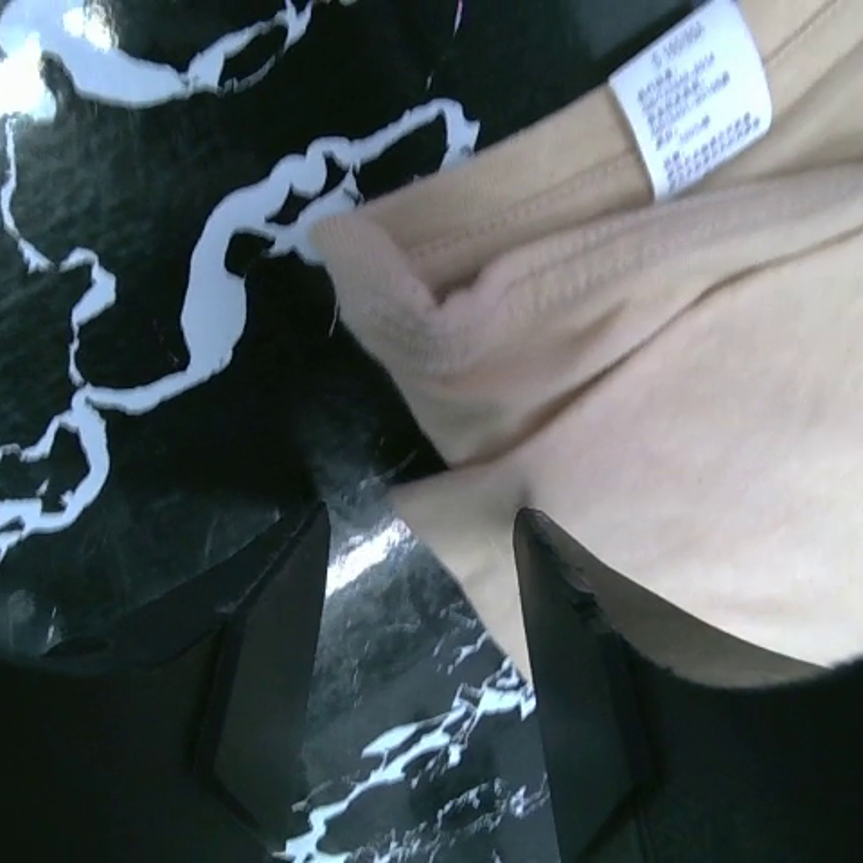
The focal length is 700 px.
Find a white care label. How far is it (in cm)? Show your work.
Pixel: (693, 94)
Opposite edges: (665, 35), (725, 162)
Size in the image = √((725 - 665)² + (162 - 35)²) = 140 px
Actual size ≈ 2.8 cm
Depth = focal length · actual size / size in the image = 700 · 2.8 / 140 = 14.0 cm
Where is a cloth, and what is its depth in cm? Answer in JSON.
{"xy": [738, 378], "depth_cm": 16.4}
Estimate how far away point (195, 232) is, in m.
0.125
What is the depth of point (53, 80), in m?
0.109
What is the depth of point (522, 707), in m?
0.205
